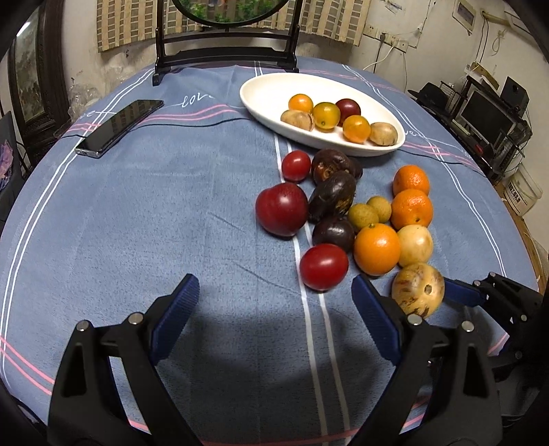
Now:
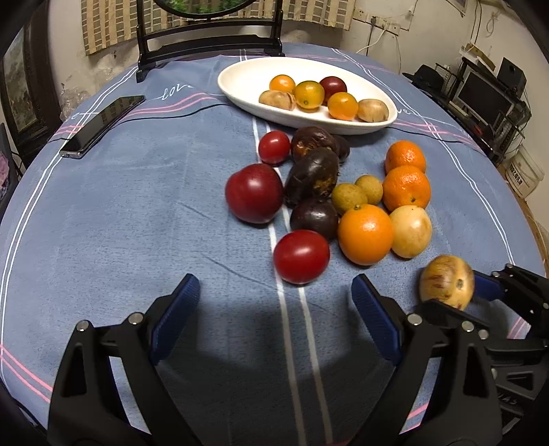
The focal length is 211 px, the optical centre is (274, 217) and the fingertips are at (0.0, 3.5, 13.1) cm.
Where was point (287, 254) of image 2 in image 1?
[312, 264]
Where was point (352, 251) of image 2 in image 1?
[366, 263]
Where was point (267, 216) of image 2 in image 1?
[293, 230]
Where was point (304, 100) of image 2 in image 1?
[321, 120]
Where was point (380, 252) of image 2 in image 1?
[389, 265]
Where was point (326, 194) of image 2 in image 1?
[343, 212]
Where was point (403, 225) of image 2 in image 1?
[409, 242]
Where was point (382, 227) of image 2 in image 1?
[392, 244]
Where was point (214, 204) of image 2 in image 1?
[242, 216]
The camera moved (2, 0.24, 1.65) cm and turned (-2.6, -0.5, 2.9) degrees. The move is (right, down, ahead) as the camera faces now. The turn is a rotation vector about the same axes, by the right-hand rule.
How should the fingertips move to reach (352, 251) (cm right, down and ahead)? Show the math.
In image 1: (366, 263)
Lens distortion: too large to triangulate
Depth by eye ≈ 12.0 cm
Right of the camera ≈ 4.7 cm
Down from the camera ≈ 2.1 cm
Offset = (right, down, depth) − fingertips = (4.7, 2.1, 12.0) − (0.0, 3.5, 13.1) = (4.7, -1.4, -1.1) cm
Between the fingers? maybe
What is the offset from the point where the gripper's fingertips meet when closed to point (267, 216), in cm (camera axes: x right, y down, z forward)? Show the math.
In image 1: (293, 230)
Lens distortion: small
Without the rotation = (293, 230) rotated by (2.6, 0.5, -2.9) degrees = (295, 219)
Shift in x = 295 − 267 = 28 px
Pixels from centre = 295 − 274 = 21 px
Depth = (focal length × move right − pixels from centre × move ahead) ÷ shift = (211 × 2 − 21 × 1.65) ÷ 28 = (422 − 34.65) ÷ 28 = 387.35 ÷ 28 = 13.8 cm
Right of the camera = (x − centre x) × depth ÷ focal length = (267 − 274) × 13.8 ÷ 211 = -0.5 cm
Down from the camera = (y − centre y) × depth ÷ focal length = (216 − 217) × 13.8 ÷ 211 = -0.1 cm
Offset = (right, down, depth) − fingertips = (-0.5, -0.1, 13.8) − (0.0, 3.5, 13.1) = (-0.5, -3.6, 0.7) cm
Between the fingers? no
